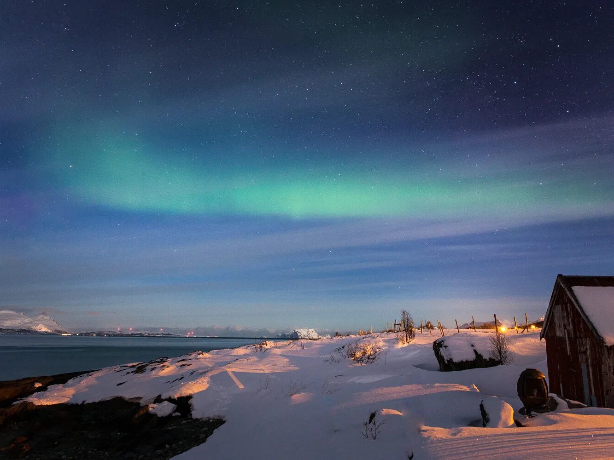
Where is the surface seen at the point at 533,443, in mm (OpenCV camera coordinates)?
(4903, 4633, 8260)

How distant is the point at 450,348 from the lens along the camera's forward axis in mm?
18577

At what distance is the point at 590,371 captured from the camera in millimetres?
14263

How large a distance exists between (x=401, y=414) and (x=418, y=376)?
5.35 metres

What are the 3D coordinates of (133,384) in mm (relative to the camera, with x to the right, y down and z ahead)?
(-9531, 8488, 21098)

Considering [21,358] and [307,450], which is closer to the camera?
[307,450]

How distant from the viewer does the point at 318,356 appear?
2632 centimetres

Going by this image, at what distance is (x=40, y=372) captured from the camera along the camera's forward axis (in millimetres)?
53669

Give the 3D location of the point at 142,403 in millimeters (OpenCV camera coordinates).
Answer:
(-7974, 8414, 18584)

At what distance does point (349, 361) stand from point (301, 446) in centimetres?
1107

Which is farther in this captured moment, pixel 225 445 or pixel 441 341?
pixel 441 341

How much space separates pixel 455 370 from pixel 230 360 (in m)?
14.3

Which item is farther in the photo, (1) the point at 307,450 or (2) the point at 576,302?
(2) the point at 576,302

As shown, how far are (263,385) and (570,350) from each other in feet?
42.8

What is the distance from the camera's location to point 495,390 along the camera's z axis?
15.5 metres

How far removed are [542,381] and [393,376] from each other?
6.29m

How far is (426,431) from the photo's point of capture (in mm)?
9955

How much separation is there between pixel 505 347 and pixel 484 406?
33.6 feet

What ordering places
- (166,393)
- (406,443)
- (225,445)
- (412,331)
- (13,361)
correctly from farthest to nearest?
1. (13,361)
2. (412,331)
3. (166,393)
4. (225,445)
5. (406,443)

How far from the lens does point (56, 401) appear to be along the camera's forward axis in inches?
824

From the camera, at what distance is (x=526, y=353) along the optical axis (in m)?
21.3

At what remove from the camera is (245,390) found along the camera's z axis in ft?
56.8

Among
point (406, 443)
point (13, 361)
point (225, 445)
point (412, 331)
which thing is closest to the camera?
point (406, 443)
